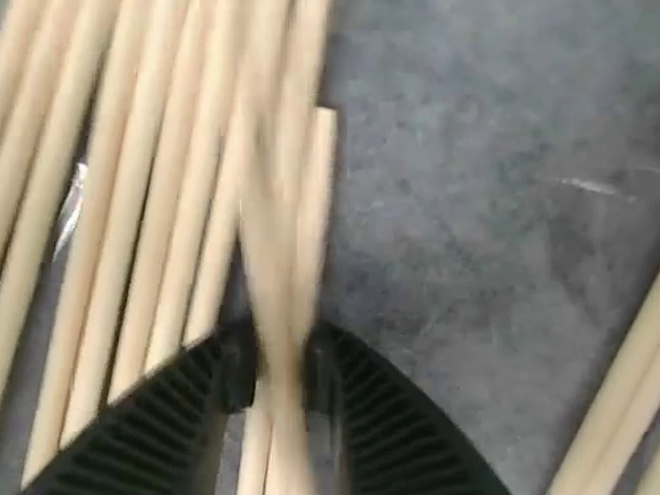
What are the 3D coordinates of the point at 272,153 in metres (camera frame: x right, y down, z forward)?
(-0.010, -0.017, 0.107)

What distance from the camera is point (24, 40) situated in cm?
10.2

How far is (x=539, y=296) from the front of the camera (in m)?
0.119

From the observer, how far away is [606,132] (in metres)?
0.112

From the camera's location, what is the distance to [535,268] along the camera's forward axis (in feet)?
0.387

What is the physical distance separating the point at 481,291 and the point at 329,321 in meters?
0.031

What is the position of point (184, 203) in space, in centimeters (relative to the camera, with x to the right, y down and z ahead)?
(-2.7, -0.8, 10.8)

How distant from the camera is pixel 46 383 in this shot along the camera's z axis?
116 millimetres

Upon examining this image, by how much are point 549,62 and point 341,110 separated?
0.126 feet

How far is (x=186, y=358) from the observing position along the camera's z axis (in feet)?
0.342

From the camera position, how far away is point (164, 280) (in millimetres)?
111

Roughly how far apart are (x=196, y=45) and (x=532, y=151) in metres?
0.064

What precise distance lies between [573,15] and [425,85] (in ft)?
0.093

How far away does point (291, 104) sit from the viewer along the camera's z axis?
4.11 inches

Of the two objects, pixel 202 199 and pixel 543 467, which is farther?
pixel 543 467

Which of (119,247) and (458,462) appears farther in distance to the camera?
(119,247)

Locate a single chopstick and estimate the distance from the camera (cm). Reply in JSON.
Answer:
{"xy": [280, 256], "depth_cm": 11.3}
